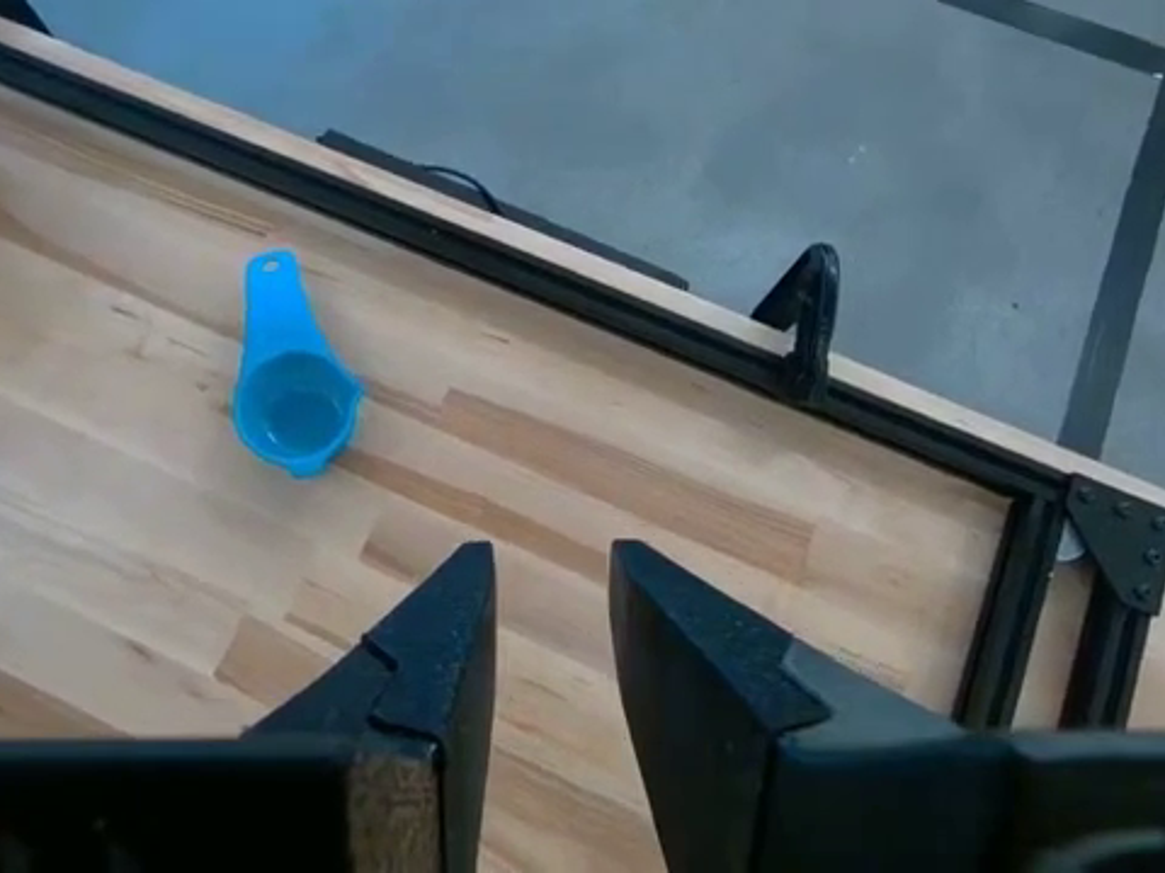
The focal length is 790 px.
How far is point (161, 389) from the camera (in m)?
0.47
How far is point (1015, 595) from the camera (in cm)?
42.7
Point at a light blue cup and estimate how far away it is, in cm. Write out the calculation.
Location: (294, 389)
Edges: (244, 359), (346, 369)
Span in pixels = √((346 - 244)² + (369 - 359)²) = 102 px
True span ≈ 5.7 cm
Distance = focal length · true span / span in pixels = 790 · 5.7 / 102 = 44.1 cm
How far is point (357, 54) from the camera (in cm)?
152.6
